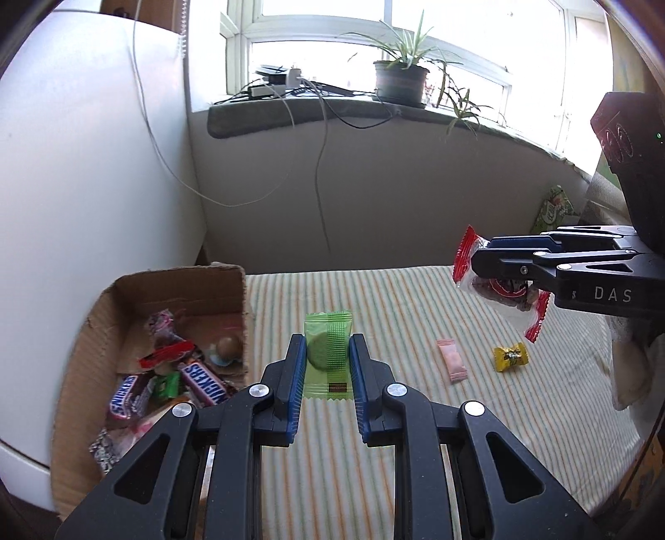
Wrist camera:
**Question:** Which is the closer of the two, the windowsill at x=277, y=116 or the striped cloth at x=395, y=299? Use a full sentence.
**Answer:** Measured from the camera, the closer of the windowsill at x=277, y=116 and the striped cloth at x=395, y=299 is the striped cloth.

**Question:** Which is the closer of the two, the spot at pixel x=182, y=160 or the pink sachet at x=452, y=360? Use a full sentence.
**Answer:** Measured from the camera, the closer of the spot at pixel x=182, y=160 and the pink sachet at x=452, y=360 is the pink sachet at x=452, y=360.

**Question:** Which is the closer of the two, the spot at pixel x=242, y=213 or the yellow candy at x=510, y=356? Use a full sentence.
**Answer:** Measured from the camera, the closer of the spot at pixel x=242, y=213 and the yellow candy at x=510, y=356 is the yellow candy at x=510, y=356.

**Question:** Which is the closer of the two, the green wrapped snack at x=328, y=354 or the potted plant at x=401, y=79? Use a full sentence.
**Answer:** Measured from the camera, the closer of the green wrapped snack at x=328, y=354 and the potted plant at x=401, y=79 is the green wrapped snack.

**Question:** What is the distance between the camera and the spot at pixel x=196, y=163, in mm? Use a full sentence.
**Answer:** From the viewpoint of this photo, the spot at pixel x=196, y=163 is 495 millimeters away.

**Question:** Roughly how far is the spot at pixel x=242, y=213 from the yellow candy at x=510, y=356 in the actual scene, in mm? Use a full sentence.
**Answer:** The estimated distance from the yellow candy at x=510, y=356 to the spot at pixel x=242, y=213 is 608 millimeters.

